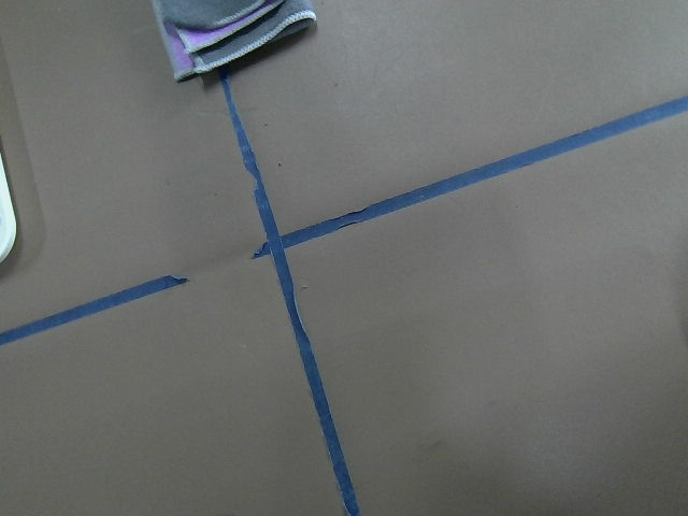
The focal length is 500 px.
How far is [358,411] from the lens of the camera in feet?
1.159

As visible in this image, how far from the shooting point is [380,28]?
1.228ft

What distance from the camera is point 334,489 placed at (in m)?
0.351

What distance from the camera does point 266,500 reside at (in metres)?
0.357

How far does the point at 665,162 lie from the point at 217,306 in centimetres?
33.3

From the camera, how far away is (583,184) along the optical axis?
0.345 m

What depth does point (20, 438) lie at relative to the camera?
388 mm

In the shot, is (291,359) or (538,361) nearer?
(538,361)

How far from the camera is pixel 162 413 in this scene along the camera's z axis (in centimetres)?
37.3

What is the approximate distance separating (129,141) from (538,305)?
0.334 metres

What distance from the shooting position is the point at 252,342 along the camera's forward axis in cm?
36.8

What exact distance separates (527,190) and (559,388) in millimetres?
137

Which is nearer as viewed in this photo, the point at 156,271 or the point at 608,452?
the point at 608,452

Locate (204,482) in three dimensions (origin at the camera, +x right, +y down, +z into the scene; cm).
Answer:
(-10.3, 16.6, 36.4)

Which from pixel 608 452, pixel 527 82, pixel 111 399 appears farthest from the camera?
pixel 111 399

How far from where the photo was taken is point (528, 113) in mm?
354

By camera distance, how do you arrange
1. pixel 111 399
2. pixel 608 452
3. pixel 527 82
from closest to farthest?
pixel 608 452 < pixel 527 82 < pixel 111 399

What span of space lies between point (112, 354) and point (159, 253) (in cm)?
8.6

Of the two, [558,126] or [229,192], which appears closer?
[558,126]

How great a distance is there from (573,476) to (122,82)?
1.461 feet

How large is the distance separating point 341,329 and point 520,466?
0.500ft

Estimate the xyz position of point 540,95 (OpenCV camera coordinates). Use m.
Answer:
(0.139, -0.115, 0.354)

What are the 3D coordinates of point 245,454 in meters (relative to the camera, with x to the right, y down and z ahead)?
(-0.073, 0.144, 0.362)
